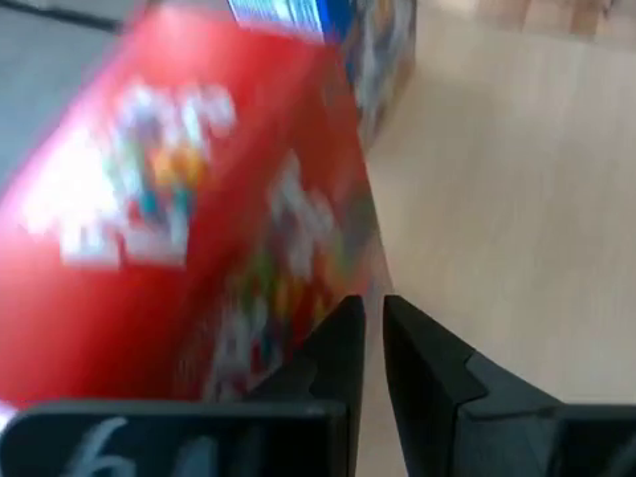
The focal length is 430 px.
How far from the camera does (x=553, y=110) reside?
193mm

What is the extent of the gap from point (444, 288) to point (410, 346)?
0.096 metres

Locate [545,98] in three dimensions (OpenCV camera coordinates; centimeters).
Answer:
(10.7, -6.6, 19.7)

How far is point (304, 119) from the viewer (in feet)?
0.287

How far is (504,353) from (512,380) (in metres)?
0.101

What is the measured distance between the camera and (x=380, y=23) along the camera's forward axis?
16.8cm

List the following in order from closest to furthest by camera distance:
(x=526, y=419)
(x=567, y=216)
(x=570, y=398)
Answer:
(x=526, y=419) < (x=570, y=398) < (x=567, y=216)

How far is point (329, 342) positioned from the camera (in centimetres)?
7.7

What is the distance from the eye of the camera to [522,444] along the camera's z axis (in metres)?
0.042

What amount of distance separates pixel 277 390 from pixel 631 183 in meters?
0.181

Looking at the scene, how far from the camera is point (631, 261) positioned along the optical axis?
0.521 feet

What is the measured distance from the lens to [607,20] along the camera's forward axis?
0.270 m

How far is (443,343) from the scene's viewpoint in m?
0.076

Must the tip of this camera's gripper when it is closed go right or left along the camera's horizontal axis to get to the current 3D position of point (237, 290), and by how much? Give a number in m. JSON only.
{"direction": "left", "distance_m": 0.031}

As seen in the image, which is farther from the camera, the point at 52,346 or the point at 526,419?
the point at 52,346

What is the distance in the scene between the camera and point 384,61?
0.184 meters

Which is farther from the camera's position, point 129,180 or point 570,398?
point 570,398

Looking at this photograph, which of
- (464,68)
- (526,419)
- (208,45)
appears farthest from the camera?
(464,68)

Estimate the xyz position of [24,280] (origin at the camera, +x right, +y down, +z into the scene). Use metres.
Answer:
(-0.047, 0.007, 0.071)

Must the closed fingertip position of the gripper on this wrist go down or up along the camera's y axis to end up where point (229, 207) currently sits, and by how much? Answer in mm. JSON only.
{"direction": "up", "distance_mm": 26}

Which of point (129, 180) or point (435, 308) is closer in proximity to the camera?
point (129, 180)

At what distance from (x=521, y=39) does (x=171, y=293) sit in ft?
0.729

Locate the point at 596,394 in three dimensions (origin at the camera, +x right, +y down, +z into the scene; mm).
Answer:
(97, 54, 143)

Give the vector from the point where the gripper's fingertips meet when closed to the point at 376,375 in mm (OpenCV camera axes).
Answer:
(7, 31, 50)

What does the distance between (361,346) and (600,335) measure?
0.119 metres

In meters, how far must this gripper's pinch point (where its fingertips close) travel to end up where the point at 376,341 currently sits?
0.058
